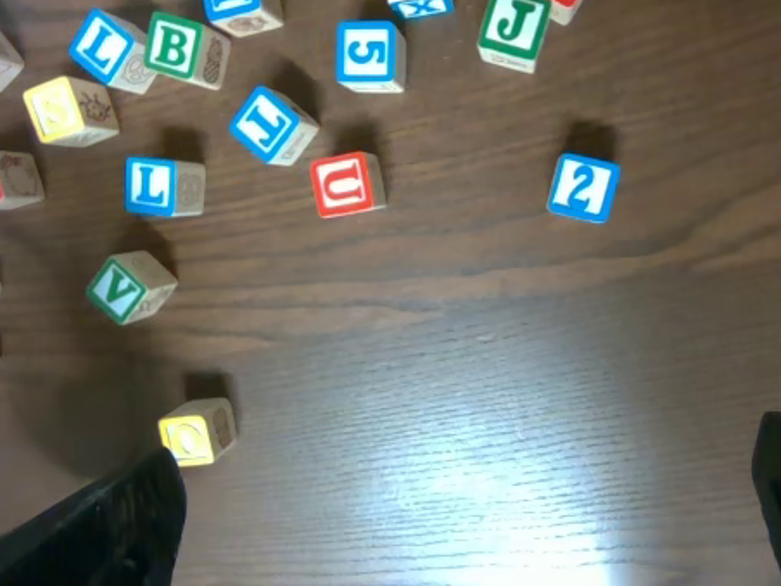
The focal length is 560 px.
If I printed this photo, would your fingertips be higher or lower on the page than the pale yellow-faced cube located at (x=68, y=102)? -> The fingertips are lower in the photo.
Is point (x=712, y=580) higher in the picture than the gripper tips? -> No.
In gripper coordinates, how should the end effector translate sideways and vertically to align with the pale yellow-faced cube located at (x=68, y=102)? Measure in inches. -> Move the gripper 8.4 inches to the left and 1.1 inches up.
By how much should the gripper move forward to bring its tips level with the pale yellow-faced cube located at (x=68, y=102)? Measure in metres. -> 0.245 metres forward.
